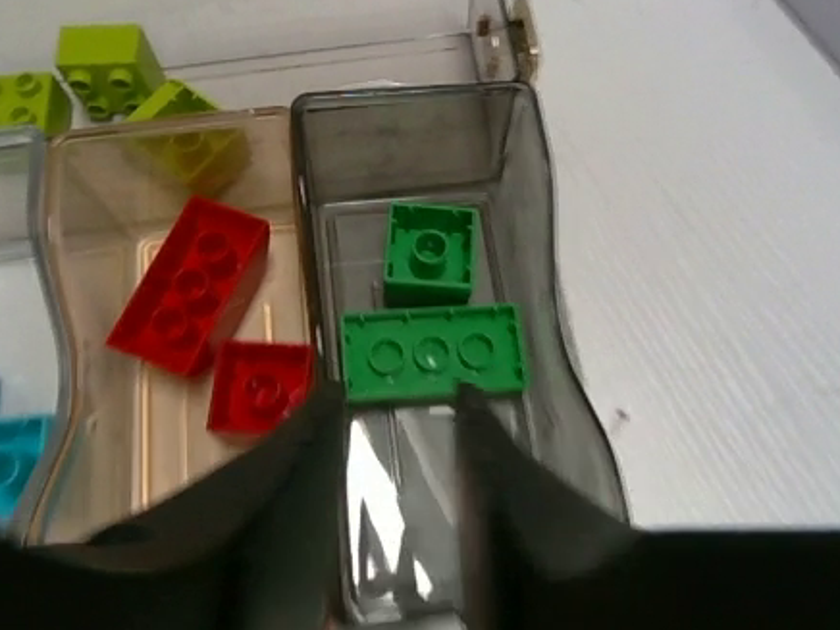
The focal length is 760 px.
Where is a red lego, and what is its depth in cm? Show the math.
Location: (191, 297)
Endpoints: (155, 362), (241, 212)
Apparent span = sqrt((241 - 155)^2 + (362 - 212)^2) = 173 px
Physical span: about 6.3 cm
Depth = focal length * physical span / apparent span = 760 * 6.3 / 173 = 27.7 cm
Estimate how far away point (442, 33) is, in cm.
33.5
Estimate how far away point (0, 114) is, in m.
0.30
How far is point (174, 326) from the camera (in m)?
0.26
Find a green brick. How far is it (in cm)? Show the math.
Location: (401, 355)
Endpoints: (431, 310), (436, 400)
Apparent span = sqrt((436 - 431)^2 + (400 - 310)^2) = 90 px
Physical span: about 3.2 cm
Depth = focal length * physical span / apparent span = 760 * 3.2 / 90 = 27.0 cm
